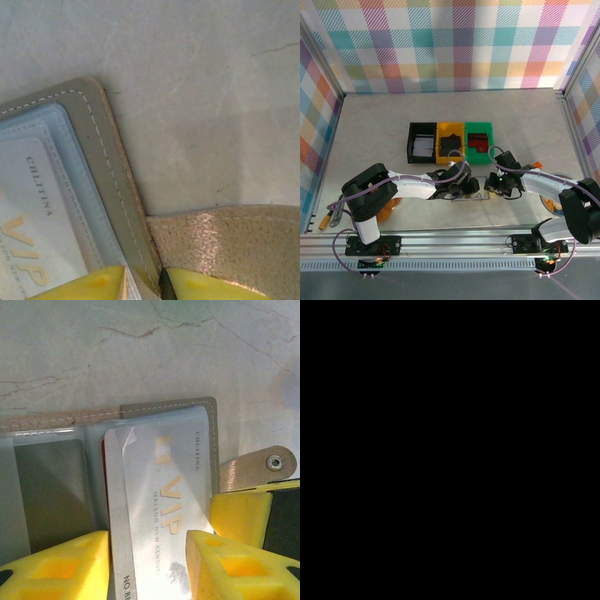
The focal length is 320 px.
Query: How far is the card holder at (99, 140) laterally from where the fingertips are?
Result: 12 mm left.
